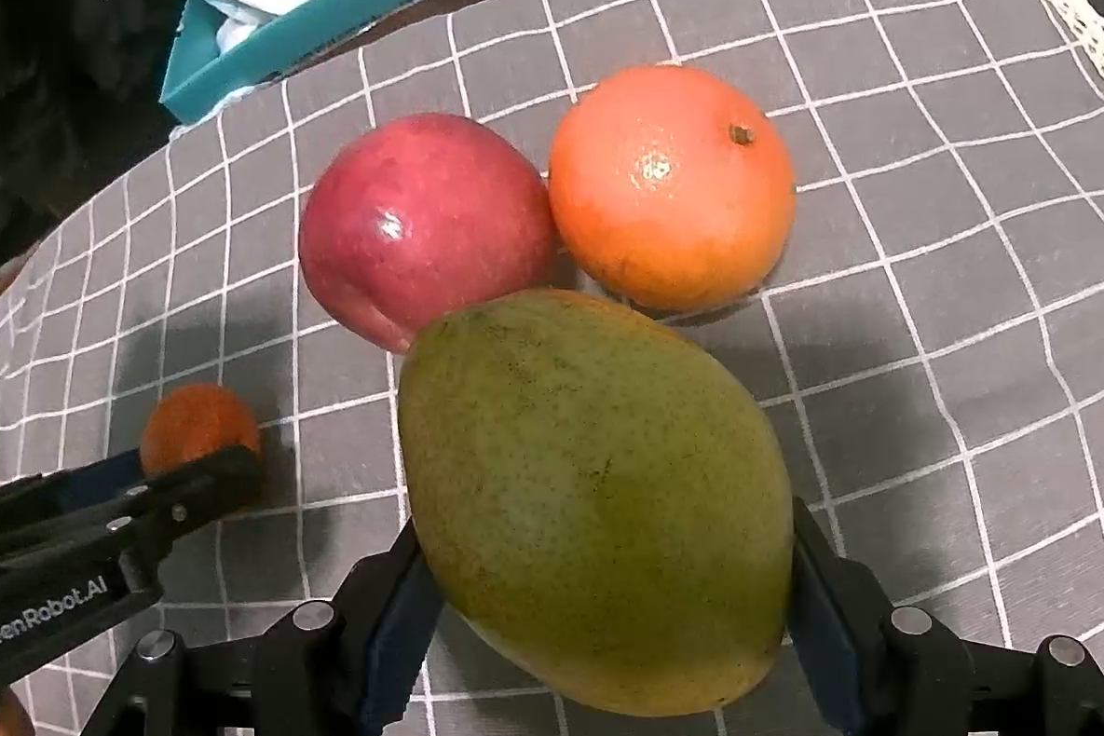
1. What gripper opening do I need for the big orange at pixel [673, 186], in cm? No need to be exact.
6 centimeters.
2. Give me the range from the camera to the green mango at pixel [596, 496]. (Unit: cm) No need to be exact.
8 centimeters.
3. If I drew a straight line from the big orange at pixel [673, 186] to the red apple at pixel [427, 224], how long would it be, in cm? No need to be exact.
6 centimeters.
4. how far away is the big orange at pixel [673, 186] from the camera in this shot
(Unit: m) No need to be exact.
0.12 meters.
